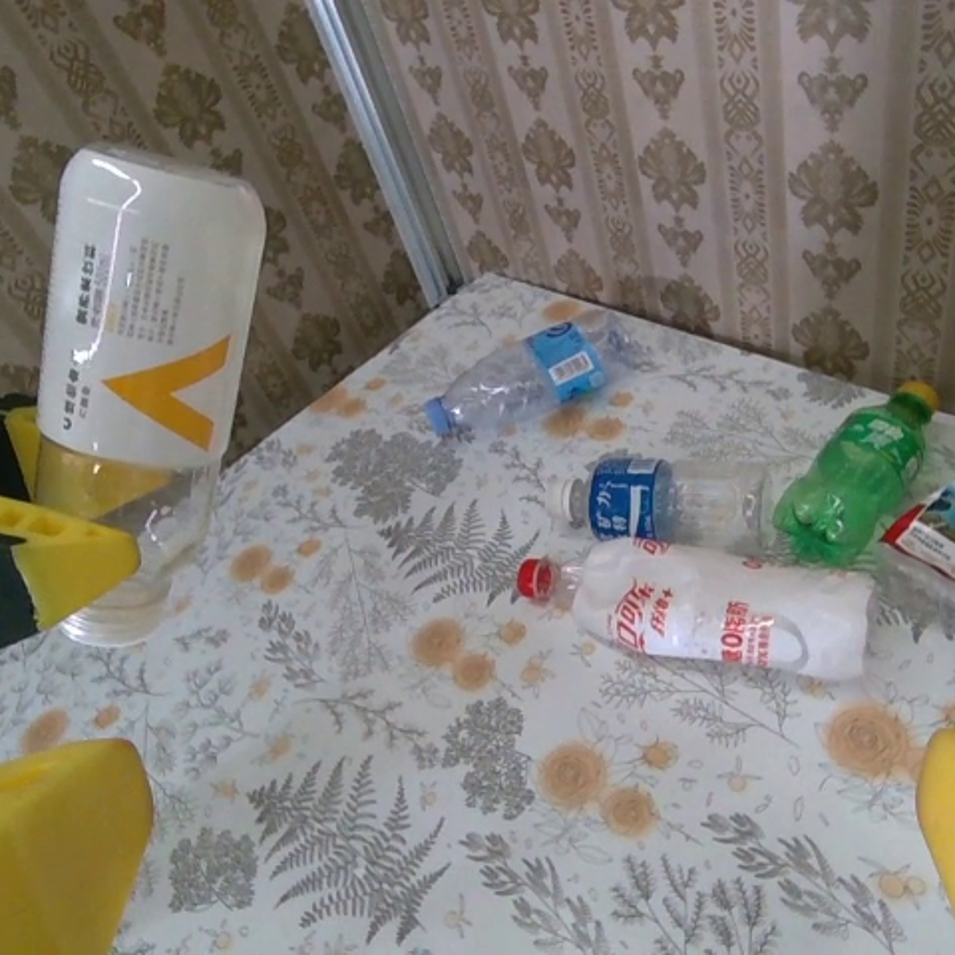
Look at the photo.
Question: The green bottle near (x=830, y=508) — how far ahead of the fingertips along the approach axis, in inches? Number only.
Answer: 14.6

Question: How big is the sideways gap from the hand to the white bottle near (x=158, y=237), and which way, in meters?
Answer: left 0.119

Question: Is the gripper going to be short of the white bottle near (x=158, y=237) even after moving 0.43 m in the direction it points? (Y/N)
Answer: N

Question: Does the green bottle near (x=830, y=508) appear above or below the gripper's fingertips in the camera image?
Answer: above

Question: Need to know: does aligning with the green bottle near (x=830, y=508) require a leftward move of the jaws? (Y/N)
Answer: N

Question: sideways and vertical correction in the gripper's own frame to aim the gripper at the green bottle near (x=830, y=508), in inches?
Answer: right 7.8; down 6.2

